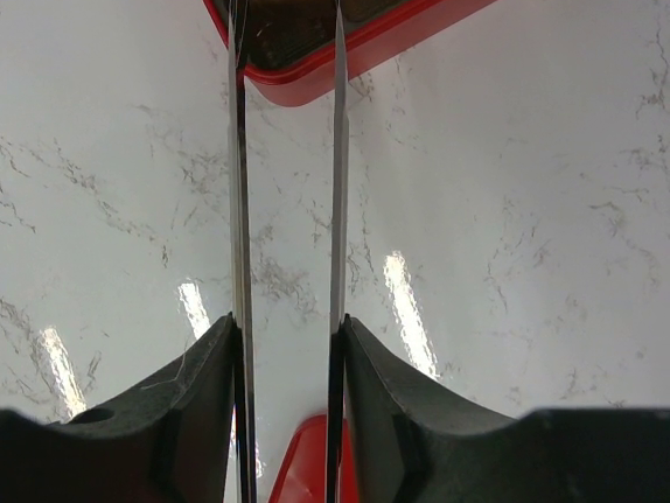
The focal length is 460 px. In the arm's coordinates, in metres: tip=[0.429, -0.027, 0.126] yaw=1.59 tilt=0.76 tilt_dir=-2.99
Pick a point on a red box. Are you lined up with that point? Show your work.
Red box: at (425, 14)
Spot straight below the gripper: (315, 278)
Offset right in the image ≈ 0.050 m
Offset up in the image ≈ 0.121 m
Image right, in the arm's axes = (cos(yaw), sin(yaw)) = (cos(1.59), sin(1.59)) = (-0.019, 1.000)
Image up, in the arm's axes = (-sin(yaw), cos(yaw)) = (-1.000, -0.019)
Move = offset right × image right + offset up × image up = 0.050 × (-0.019, 1.000) + 0.121 × (-1.000, -0.019) = (-0.122, 0.048) m
Goal = tip + move = (0.429, -0.027) + (-0.122, 0.048) = (0.307, 0.021) m
Distance to move = √((-0.122)² + 0.048²) = 0.131 m
Lined up (within 0.02 m)? 0.131 ≥ 0.02, so no
